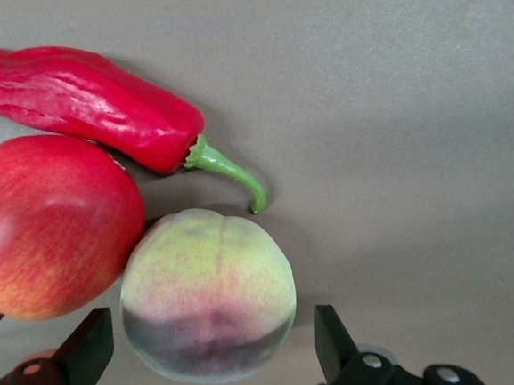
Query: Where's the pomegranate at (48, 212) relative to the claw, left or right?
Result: left
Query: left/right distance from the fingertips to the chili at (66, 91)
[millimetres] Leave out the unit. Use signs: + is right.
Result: -60
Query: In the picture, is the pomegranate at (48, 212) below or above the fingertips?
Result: above
